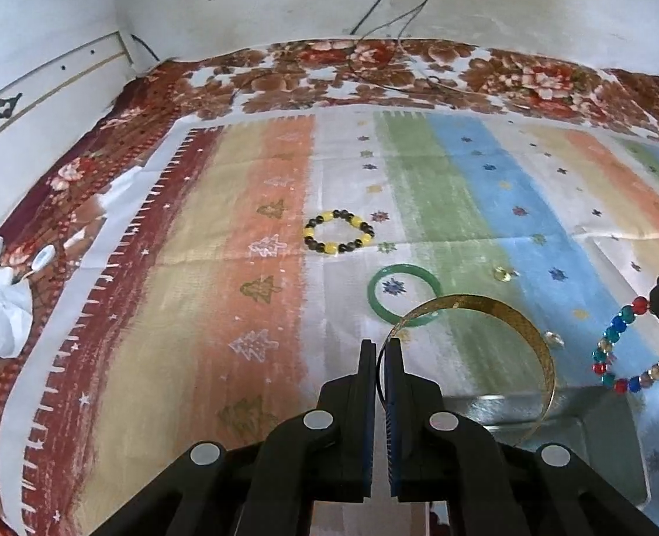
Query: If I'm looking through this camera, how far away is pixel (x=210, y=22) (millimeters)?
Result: 936mm
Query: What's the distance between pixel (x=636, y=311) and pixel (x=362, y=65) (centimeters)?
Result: 97.6cm
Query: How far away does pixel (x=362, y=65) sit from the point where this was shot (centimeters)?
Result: 89.7cm
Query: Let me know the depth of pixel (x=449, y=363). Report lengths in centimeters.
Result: 28.3cm
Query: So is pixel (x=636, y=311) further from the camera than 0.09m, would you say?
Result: Yes
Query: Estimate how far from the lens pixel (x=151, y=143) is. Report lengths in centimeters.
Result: 65.0cm
